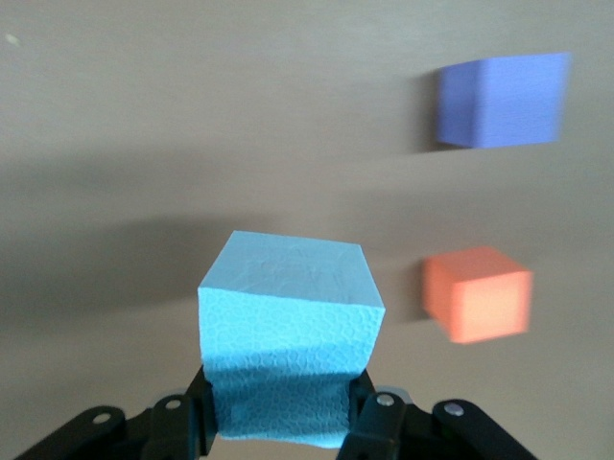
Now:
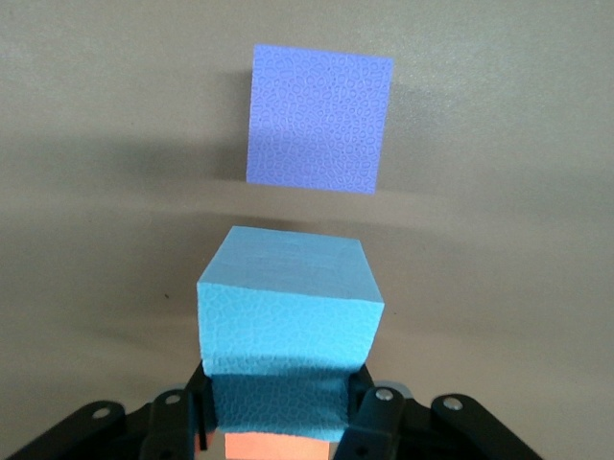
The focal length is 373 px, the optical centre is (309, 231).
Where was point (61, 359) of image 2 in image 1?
hidden
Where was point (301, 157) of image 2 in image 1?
[517, 124]
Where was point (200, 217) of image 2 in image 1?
[400, 182]
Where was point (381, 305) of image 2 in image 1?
moved
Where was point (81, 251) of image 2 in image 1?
[315, 225]
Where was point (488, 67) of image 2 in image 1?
[587, 41]
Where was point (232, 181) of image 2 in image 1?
[422, 152]
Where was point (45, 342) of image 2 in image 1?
hidden
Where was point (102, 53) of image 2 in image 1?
[331, 76]
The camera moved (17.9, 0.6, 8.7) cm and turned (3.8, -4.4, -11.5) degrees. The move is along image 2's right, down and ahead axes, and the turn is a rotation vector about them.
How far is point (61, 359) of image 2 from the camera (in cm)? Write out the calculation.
Match in image 1: hidden, so can't triangulate
Depth ≈ 26.5 cm
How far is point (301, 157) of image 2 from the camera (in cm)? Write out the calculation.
Match in image 1: (517, 124)
Lens distortion: small
With the camera's turn undone = (517, 124) rotated by (-3.8, 4.4, 11.5) degrees = (569, 193)
Shift in x = 569 - 301 = 268 px
Pixels from centre = 569 - 309 = 260 px
Depth = (focal length * move right - pixels from centre * move ahead) / shift = (373 * 17.9 - 260 * 8.7) / 268 = (6676.7 - 2262) / 268 = 4414.7 / 268 = 16.5 cm
